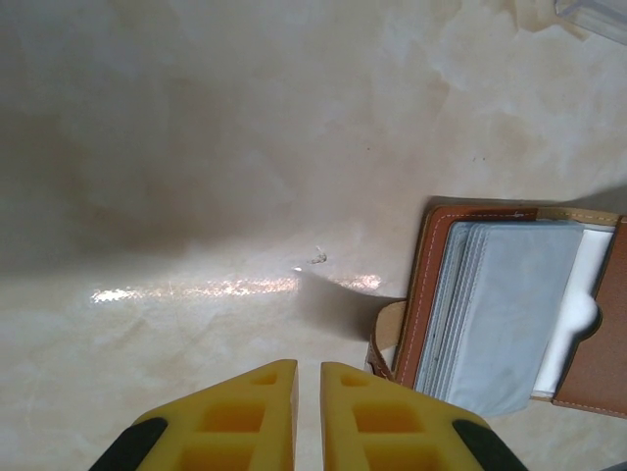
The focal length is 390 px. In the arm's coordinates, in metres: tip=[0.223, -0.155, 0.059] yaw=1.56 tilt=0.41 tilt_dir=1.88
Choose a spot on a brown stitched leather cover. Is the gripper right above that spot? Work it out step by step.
Brown stitched leather cover: at (593, 387)
Spot straight below the gripper: (257, 293)
Gap right in the image ~ 0.166 m
Gap up in the image ~ -0.071 m
Image right, in the arm's axes = (cos(yaw), sin(yaw)) = (cos(1.56), sin(1.56)) = (0.011, 1.000)
Image up, in the arm's axes = (-sin(yaw), cos(yaw)) = (-1.000, 0.011)
Move = gap right * image right + gap up * image up = 0.166 * (0.011, 1.000) + (-0.071) * (-1.000, 0.011) = (0.073, 0.165) m
Target = tip + move = (0.223, -0.155) + (0.073, 0.165) = (0.296, 0.010) m
Distance to move = sqrt(0.073**2 + 0.165**2) = 0.180 m
Lined up (within 0.02 m)? 0.180 >= 0.02, so no
